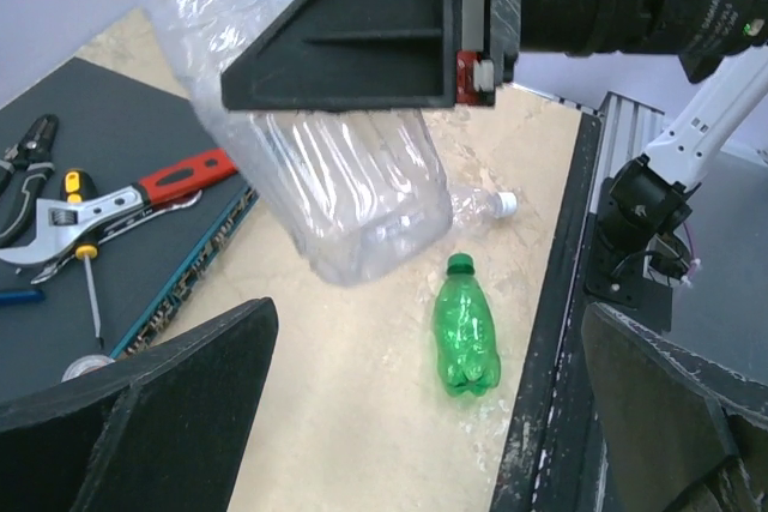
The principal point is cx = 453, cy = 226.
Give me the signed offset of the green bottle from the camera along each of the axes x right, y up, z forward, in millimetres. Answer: [10, -97, 537]
